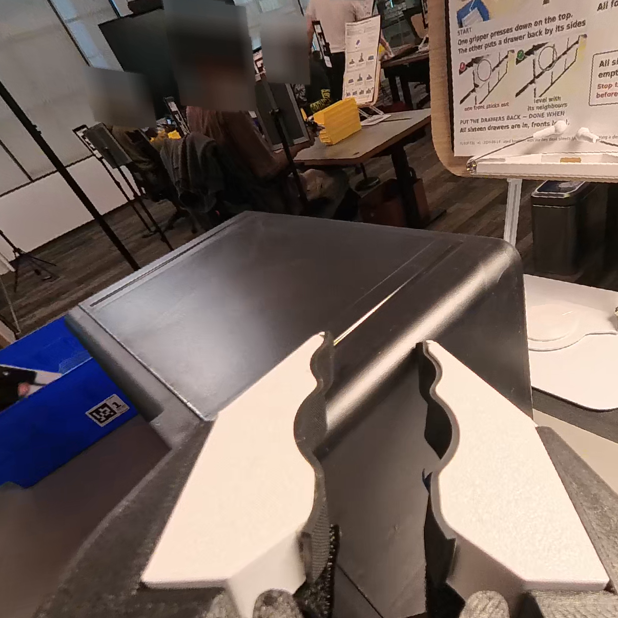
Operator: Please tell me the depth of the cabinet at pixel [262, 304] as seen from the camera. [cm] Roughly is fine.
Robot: 22 centimeters.
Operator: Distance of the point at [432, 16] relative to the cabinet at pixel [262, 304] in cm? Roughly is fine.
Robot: 39 centimeters.
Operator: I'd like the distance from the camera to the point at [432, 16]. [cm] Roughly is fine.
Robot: 44 centimeters.
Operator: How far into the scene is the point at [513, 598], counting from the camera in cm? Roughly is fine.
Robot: 5 centimeters.
